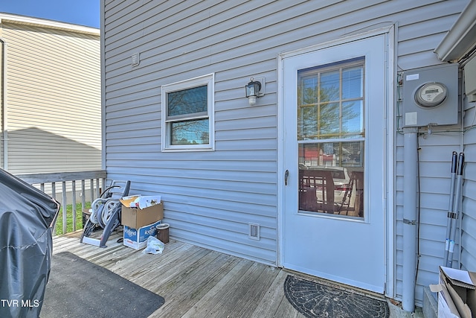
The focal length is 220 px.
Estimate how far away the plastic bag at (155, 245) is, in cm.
284.0
